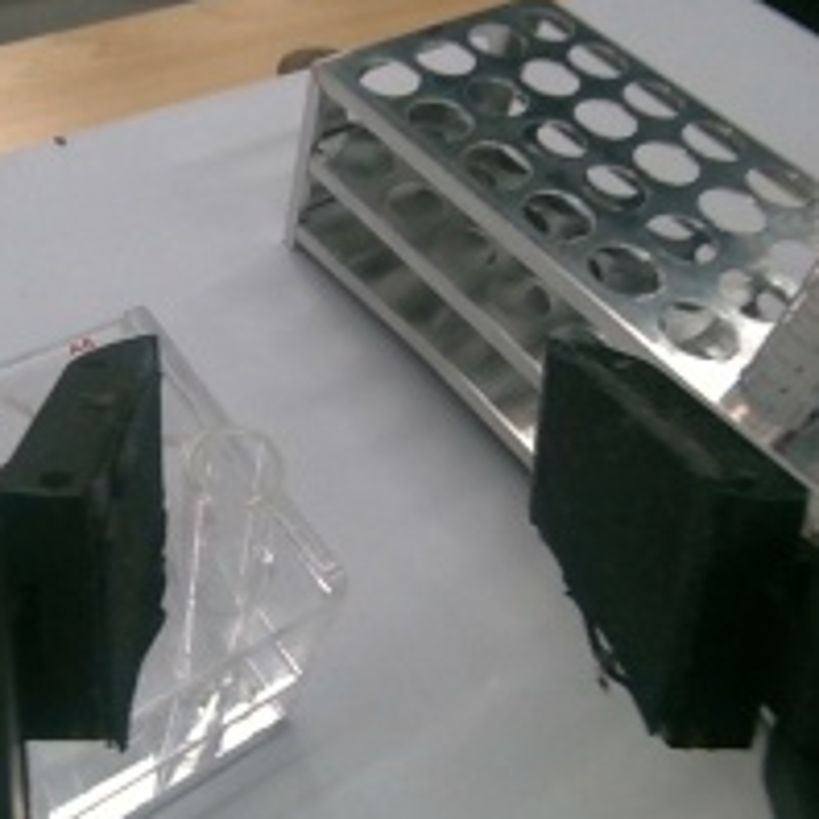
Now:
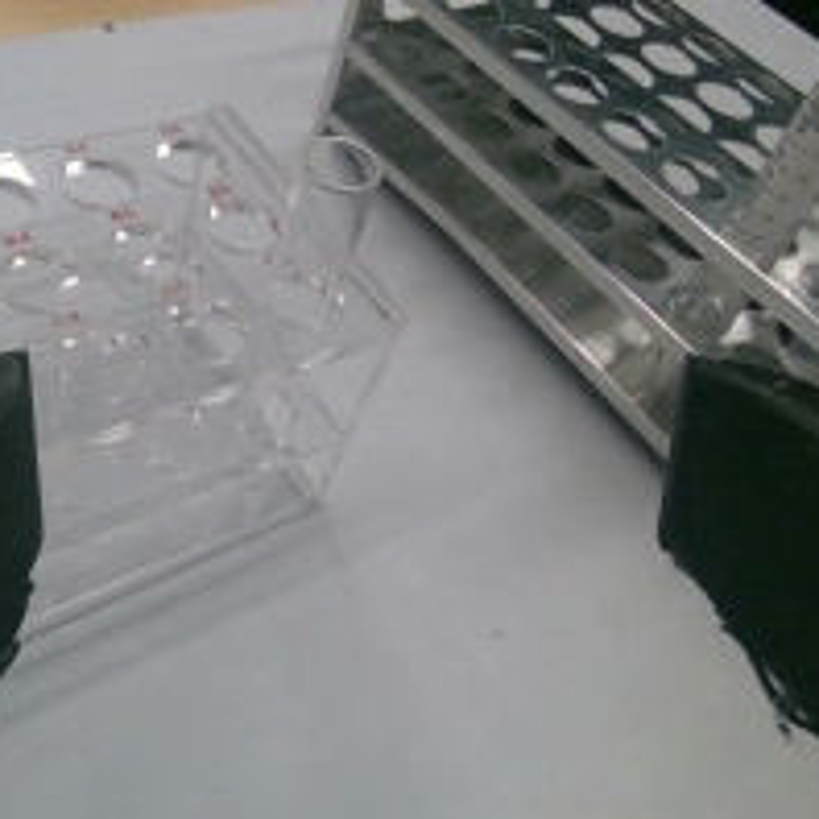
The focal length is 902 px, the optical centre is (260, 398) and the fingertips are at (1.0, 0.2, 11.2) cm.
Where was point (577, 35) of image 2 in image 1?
[556, 147]
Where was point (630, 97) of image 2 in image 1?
[620, 224]
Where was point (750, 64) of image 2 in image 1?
[767, 155]
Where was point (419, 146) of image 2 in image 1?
[393, 262]
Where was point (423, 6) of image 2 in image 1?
[382, 126]
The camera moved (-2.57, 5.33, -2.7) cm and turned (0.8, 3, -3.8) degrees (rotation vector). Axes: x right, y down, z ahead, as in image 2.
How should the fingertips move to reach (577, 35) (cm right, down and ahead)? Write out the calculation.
Same point in image 1: (556, 147)
Lens distortion: small
Without the rotation = (556, 147) rotated by (-0.8, -3, 3.8) degrees = (519, 183)
Disparity in y = 183 − 35 = 148 px
Pixels from centre = 183 − 398 = -215 px
Depth = (focal length × move down − pixels from centre × move ahead) ÷ disparity = (902 × 5.33 − (-215) × (-2.7)) ÷ 148 = (4807.66 − 580.5) ÷ 148 = 4227.16 ÷ 148 = 28.6 cm
Right of the camera = (x − centre x) × depth ÷ focal length = (577 − 260) × 28.6 ÷ 902 = 10.1 cm
Down from the camera = (y − centre y) × depth ÷ focal length = (35 − 398) × 28.6 ÷ 902 = -11.5 cm
Offset = (right, down, depth) − fingertips = (10.1, -11.5, 28.6) − (1.0, 0.2, 11.2) = (9.1, -11.7, 17.4) cm
Would closing now pinch that exact spot? no
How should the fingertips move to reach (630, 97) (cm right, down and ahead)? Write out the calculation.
Same point in image 1: (620, 224)
Lens distortion: small
Without the rotation = (620, 224) rotated by (-0.8, -3, 3.8) degrees = (576, 262)
Disparity in y = 262 − 97 = 165 px
Pixels from centre = 262 − 398 = -136 px
Depth = (focal length × move down − pixels from centre × move ahead) ÷ disparity = (902 × 5.33 − (-136) × (-2.7)) ÷ 165 = (4807.66 − 367.2) ÷ 165 = 4440.46 ÷ 165 = 26.9 cm
Right of the camera = (x − centre x) × depth ÷ focal length = (630 − 260) × 26.9 ÷ 902 = 11.0 cm
Down from the camera = (y − centre y) × depth ÷ focal length = (97 − 398) × 26.9 ÷ 902 = -9.0 cm
Offset = (right, down, depth) − fingertips = (11.0, -9.0, 26.9) − (1.0, 0.2, 11.2) = (10.0, -9.2, 15.7) cm
Would closing now pinch that exact spot? no
